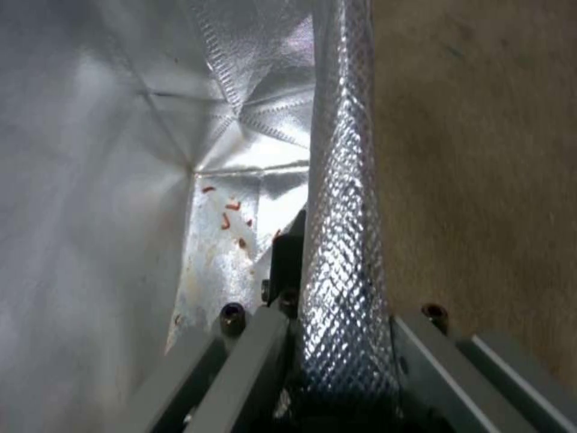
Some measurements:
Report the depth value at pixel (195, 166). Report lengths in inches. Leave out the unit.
13.1
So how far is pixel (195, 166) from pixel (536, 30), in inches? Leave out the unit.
27.0
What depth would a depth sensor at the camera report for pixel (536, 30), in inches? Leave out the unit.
22.6
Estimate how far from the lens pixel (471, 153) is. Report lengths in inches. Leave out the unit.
19.1
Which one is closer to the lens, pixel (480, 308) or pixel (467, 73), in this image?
pixel (480, 308)
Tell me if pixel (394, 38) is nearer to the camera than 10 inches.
no
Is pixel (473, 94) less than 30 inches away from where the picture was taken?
yes
